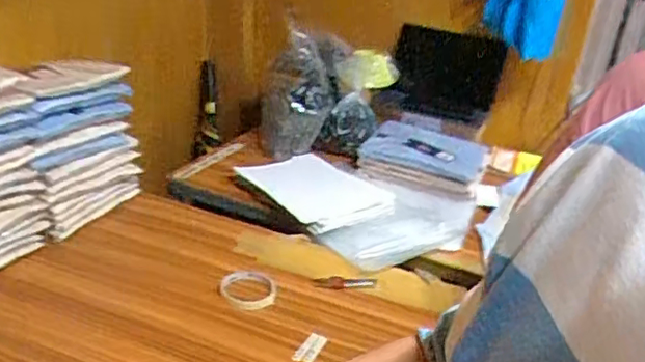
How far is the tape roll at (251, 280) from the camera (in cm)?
96.8
